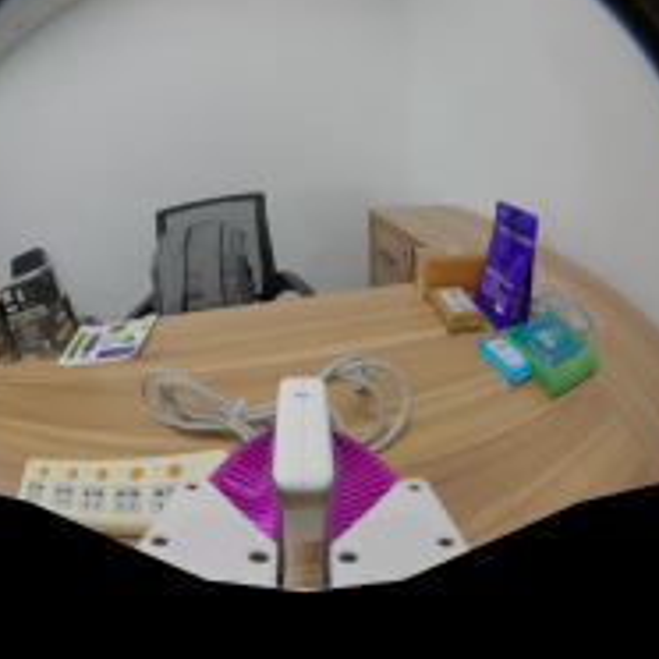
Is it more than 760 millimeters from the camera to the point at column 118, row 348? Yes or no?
No
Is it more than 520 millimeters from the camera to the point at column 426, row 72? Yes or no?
Yes
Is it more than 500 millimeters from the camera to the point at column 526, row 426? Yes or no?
No
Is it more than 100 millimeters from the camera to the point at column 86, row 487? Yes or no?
Yes
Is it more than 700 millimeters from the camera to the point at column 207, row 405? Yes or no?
No
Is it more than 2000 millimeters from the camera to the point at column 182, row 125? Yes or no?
No
